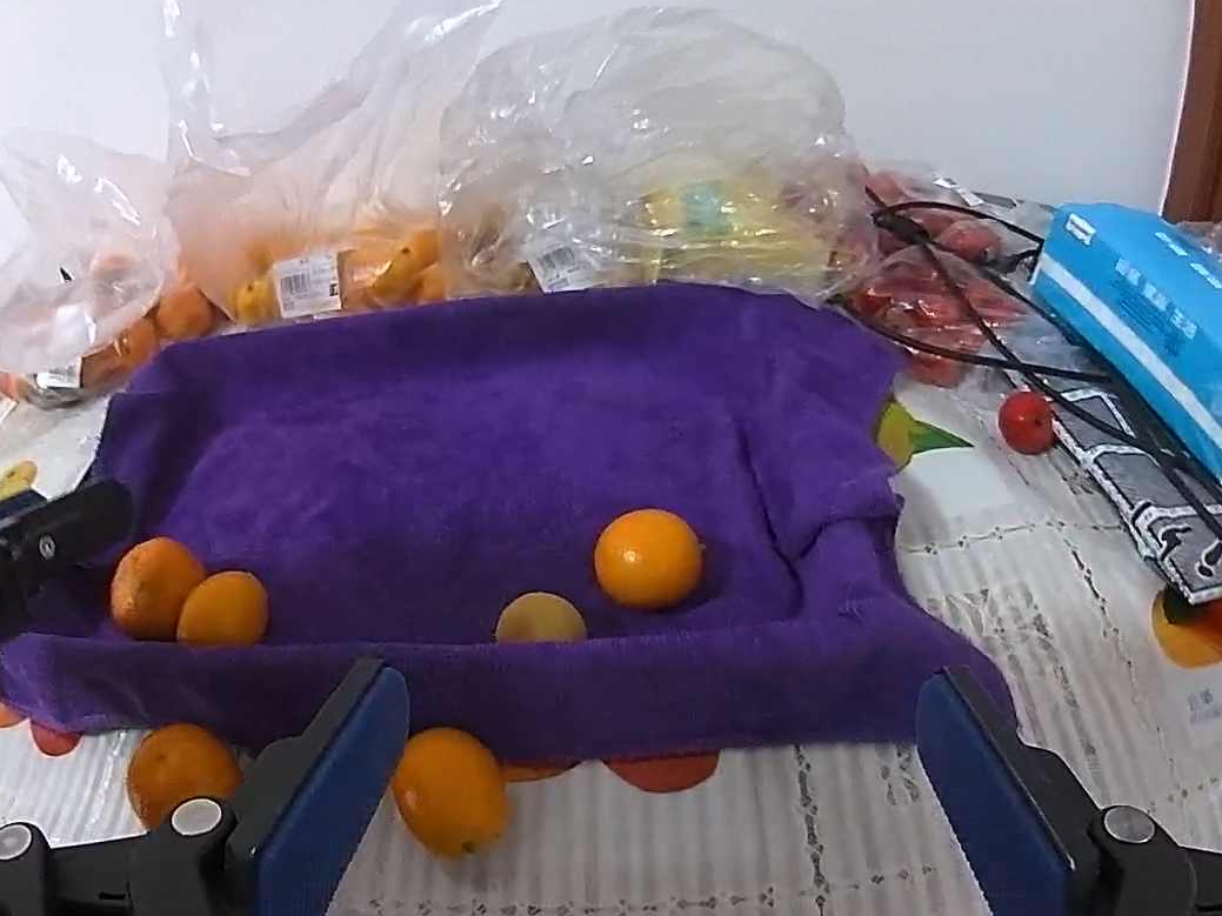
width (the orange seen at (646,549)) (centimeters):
3.5
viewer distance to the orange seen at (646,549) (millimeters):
227
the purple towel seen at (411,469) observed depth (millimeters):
298
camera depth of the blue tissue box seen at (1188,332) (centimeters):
25.4
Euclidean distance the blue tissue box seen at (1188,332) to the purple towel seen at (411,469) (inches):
13.7
